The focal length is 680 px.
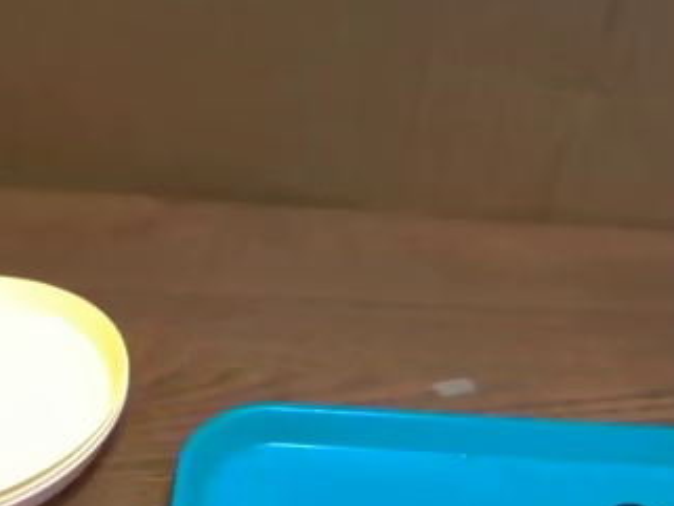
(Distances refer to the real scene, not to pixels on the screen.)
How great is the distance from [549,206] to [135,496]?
1.601ft

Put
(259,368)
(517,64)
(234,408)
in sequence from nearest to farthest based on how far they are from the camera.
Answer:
(234,408)
(259,368)
(517,64)

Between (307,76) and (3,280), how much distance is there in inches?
11.70

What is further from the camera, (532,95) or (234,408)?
(532,95)

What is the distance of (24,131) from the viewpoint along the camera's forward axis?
56.7 centimetres

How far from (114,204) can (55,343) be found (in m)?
0.223

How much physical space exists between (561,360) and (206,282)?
240 millimetres

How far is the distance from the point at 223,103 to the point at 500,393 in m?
0.328

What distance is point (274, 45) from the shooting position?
555 mm

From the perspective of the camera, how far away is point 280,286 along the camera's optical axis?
483mm

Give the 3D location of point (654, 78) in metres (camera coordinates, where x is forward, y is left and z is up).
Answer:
(0.610, -0.264, 0.146)

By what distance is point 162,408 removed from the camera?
35.4 cm

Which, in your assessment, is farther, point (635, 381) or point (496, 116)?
point (496, 116)

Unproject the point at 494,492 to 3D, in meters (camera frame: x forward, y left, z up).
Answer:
(0.332, -0.075, -0.116)

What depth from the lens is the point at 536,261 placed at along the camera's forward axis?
1.867 feet

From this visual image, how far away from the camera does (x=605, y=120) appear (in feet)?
2.048

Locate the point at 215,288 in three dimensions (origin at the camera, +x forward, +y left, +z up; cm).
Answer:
(46.9, 8.5, -2.5)

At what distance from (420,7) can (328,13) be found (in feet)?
0.237

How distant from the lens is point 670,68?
608 millimetres

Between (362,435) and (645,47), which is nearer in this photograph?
(362,435)

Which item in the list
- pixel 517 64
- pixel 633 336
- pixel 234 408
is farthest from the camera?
pixel 517 64

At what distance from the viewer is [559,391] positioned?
41.4cm

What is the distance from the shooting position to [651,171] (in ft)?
2.154
